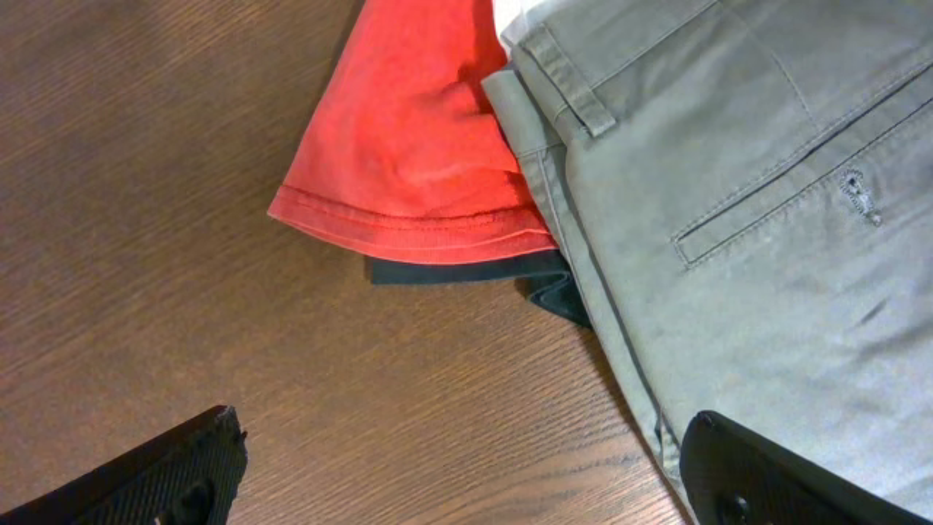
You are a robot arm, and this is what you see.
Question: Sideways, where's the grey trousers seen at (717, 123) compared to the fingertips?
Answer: Right by 10.0 centimeters.

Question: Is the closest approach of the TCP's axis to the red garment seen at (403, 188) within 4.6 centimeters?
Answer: Yes.

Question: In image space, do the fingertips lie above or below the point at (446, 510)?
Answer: Above.

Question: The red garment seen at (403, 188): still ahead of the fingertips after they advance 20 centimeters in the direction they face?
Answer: No.

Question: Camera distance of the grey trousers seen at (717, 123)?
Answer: Roughly 18.5 centimeters.

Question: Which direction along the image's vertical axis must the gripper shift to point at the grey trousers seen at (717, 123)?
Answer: Up.

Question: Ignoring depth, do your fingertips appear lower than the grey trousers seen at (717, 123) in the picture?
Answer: Yes.

